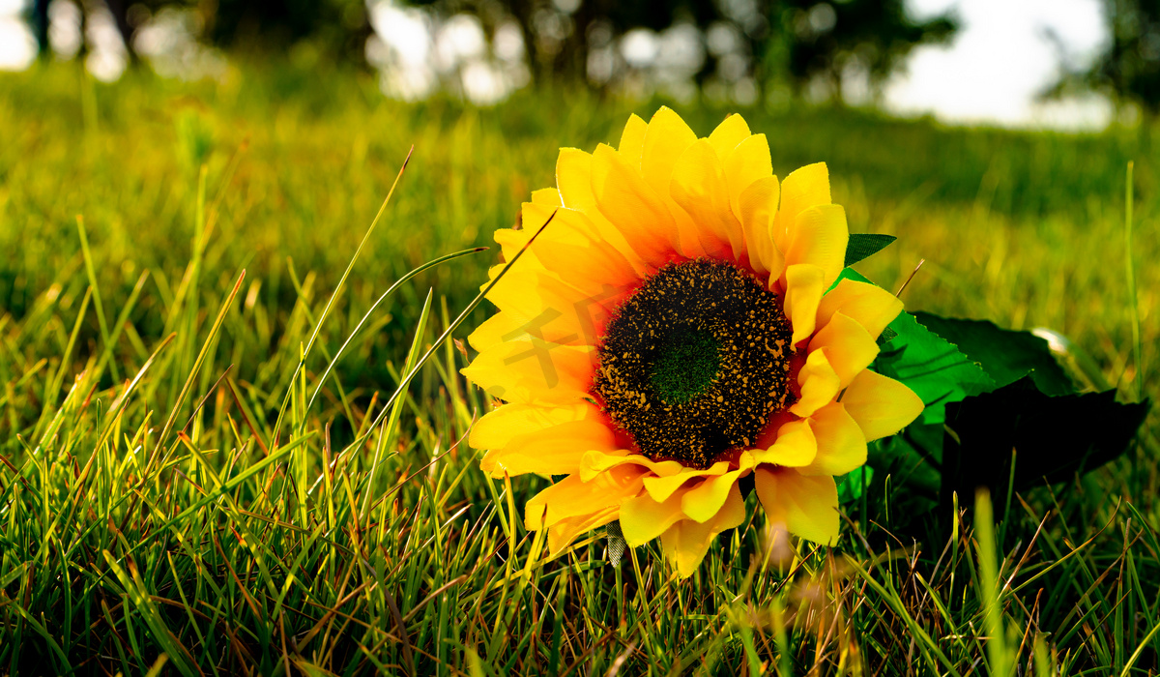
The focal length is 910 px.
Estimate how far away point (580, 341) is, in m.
0.276
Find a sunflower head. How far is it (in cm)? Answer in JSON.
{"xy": [682, 345], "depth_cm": 25.8}
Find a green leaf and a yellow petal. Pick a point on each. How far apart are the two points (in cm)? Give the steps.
Green leaf: at (1032, 437), depth ≈ 27.4 cm
Yellow petal: at (541, 311), depth ≈ 26.7 cm
Offset in the image plane ≈ 15.2 cm
Depth offset = 27.4 - 26.7 = 0.7 cm
Total distance = √(offset in the image plane² + depth offset²) = √(15.2² + 0.7²) = 15.2 cm
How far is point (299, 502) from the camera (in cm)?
26.9
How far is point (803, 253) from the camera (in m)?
0.230
